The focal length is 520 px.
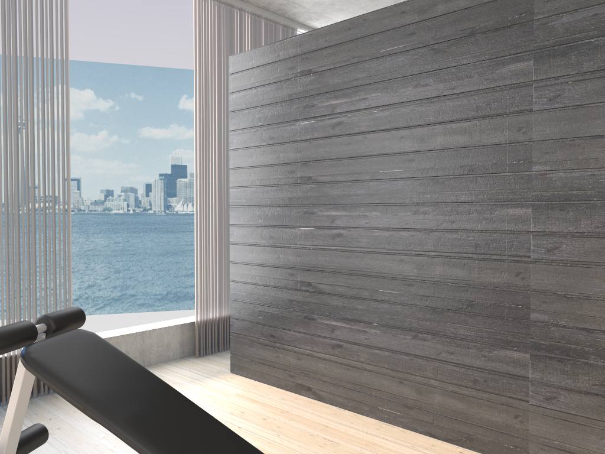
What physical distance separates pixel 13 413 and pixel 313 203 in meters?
1.82

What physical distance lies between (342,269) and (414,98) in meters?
0.98

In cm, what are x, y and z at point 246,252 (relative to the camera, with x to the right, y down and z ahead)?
(-37, 17, 345)

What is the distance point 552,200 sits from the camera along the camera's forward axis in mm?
2151

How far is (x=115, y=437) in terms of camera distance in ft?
8.37

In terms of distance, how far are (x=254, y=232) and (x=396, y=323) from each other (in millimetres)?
1162

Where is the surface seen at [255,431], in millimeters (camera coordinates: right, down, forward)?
(-235, 1023, 2618)

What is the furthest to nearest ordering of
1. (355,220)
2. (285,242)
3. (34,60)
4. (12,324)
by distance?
1. (34,60)
2. (285,242)
3. (355,220)
4. (12,324)

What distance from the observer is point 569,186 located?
2104 millimetres

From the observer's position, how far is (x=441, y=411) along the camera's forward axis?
251 cm

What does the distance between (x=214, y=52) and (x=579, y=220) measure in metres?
2.92

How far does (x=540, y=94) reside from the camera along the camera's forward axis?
7.13 feet

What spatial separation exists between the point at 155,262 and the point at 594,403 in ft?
103

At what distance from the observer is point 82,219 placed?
30335 millimetres

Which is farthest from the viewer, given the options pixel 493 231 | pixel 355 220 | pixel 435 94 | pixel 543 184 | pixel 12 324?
pixel 355 220

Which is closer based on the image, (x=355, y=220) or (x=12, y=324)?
(x=12, y=324)

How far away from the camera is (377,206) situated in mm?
2734

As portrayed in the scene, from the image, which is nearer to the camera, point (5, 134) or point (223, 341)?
point (5, 134)

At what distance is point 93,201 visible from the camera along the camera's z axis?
30478 mm

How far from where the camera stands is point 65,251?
321cm

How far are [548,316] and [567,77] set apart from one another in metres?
0.98

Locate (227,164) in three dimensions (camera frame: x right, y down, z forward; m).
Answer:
(-0.59, -0.49, 4.11)

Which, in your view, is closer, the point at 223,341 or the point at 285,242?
the point at 285,242
